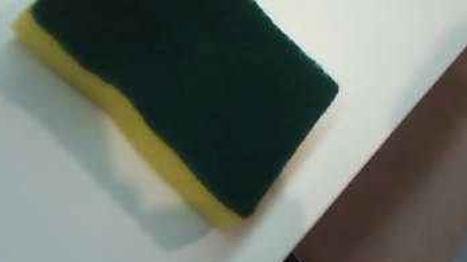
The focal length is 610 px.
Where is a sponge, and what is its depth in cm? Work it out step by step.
Location: (148, 27)
Endpoints: (120, 128), (255, 4)
Size in the image = sqrt((255 - 120)^2 + (128 - 4)^2) = 183 px
Real size ≈ 6.9 cm
Depth = focal length * real size / size in the image = 610 * 6.9 / 183 = 23.0 cm
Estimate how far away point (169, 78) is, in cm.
21.2
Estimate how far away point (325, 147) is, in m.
0.27
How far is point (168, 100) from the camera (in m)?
0.21
